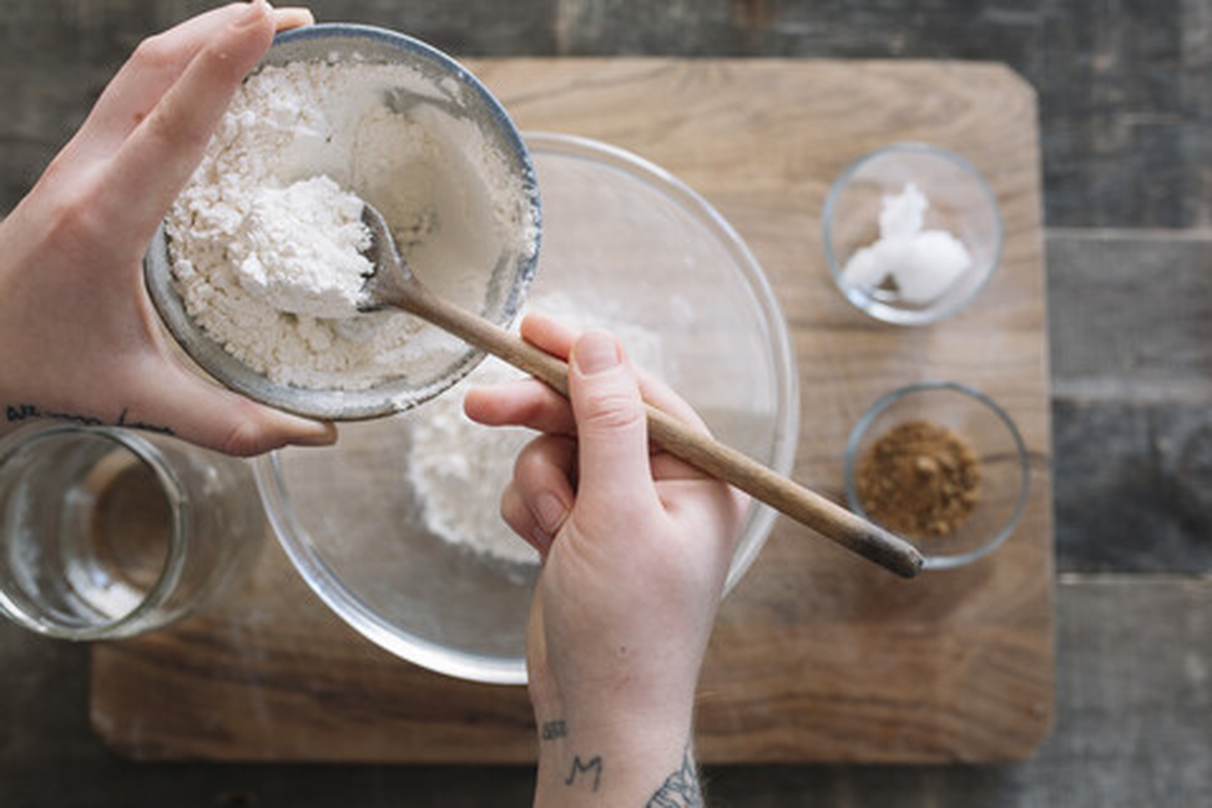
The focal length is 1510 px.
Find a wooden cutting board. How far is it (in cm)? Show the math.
Location: (804, 589)
Edges: (137, 756), (1039, 225)
Size in pixels = sqrt((1039 - 137)^2 + (756 - 225)^2) = 1047 px
True size ≈ 47.2 cm
Distance from the camera = focal length * true size / size in pixels = 1510 * 47.2 / 1047 = 68.1 cm
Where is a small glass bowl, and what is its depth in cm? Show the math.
Location: (988, 455)
Edges: (900, 390), (1006, 539)
Size in pixels = sqrt((1006 - 900)^2 + (539 - 390)^2) = 183 px
True size ≈ 8.3 cm
Distance from the camera = focal length * true size / size in pixels = 1510 * 8.3 / 183 = 68.5 cm
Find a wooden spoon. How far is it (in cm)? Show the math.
Location: (662, 427)
Edges: (369, 256), (920, 569)
Size in pixels = sqrt((920 - 369)^2 + (569 - 256)^2) = 634 px
True size ≈ 22.9 cm
Distance from the camera = focal length * true size / size in pixels = 1510 * 22.9 / 634 = 54.5 cm
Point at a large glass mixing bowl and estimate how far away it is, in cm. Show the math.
Location: (607, 281)
Edges: (339, 614), (733, 231)
Size in pixels = sqrt((733 - 339)^2 + (614 - 231)^2) = 549 px
True size ≈ 24.1 cm
Distance from the camera = focal length * true size / size in pixels = 1510 * 24.1 / 549 = 66.3 cm
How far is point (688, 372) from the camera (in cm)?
66.6
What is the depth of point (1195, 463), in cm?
74.9
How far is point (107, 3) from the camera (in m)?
0.75
